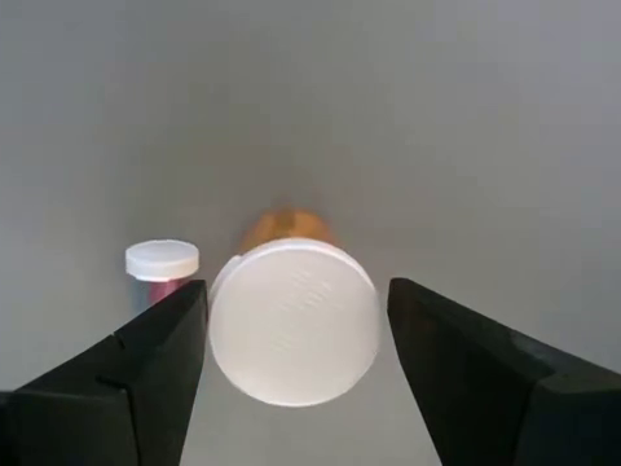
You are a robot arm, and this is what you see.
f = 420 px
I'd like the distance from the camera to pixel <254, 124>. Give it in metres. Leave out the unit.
0.153

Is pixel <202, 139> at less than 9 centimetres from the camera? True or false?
false

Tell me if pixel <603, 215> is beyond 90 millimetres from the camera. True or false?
true

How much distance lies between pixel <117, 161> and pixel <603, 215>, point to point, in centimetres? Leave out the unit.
18.5

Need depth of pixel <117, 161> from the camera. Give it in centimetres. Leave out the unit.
15.2

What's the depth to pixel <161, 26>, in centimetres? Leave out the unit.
14.3

